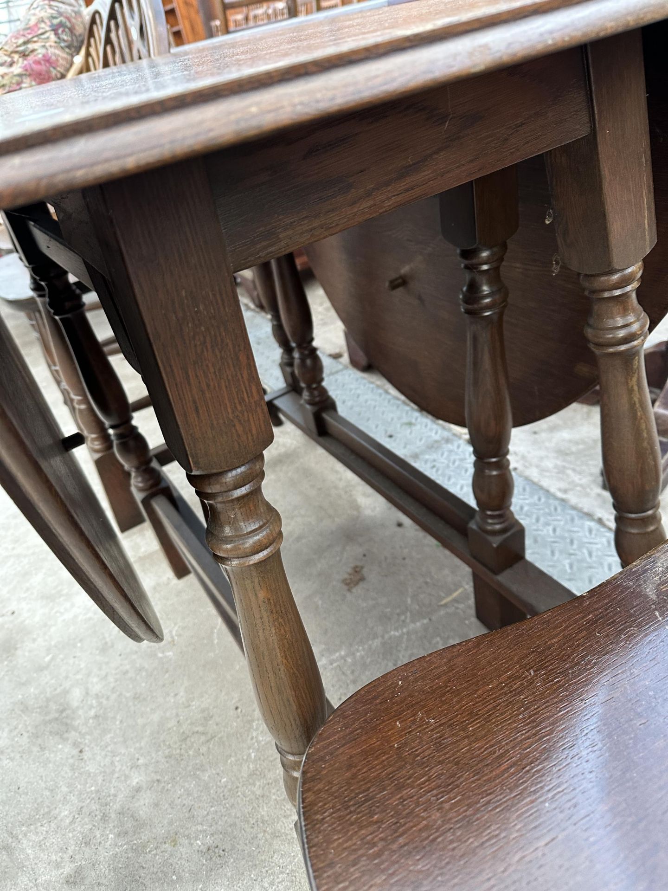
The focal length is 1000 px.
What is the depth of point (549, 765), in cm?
61.5
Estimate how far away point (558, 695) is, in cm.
65.1
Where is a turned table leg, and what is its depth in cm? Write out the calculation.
Position in the image: (215, 419)
Endpoints: (144, 174), (295, 802)
Size in pixels = √((295 - 144)² + (802 - 174)²) = 646 px
Real size ≈ 44.0 cm
Distance = focal length · real size / size in pixels = 1000 · 44.0 / 646 = 68.1 cm
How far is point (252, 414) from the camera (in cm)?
70.1
